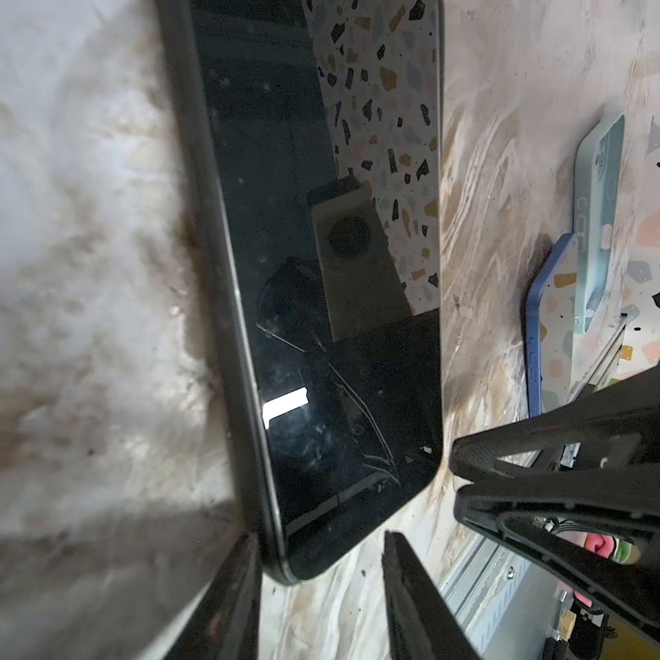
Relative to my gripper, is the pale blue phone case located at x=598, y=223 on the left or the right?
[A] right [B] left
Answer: [A] right
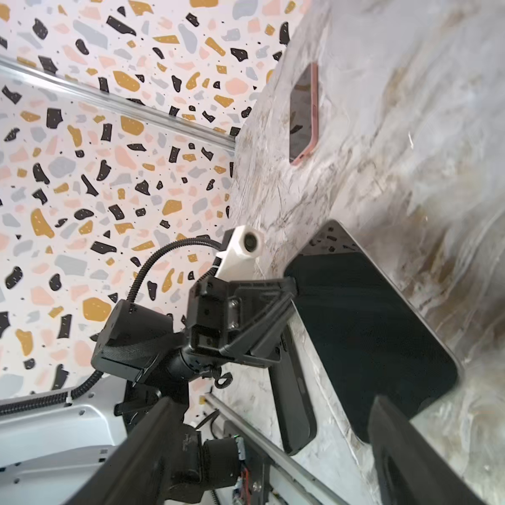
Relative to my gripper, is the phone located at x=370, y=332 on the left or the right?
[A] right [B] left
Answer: [A] right
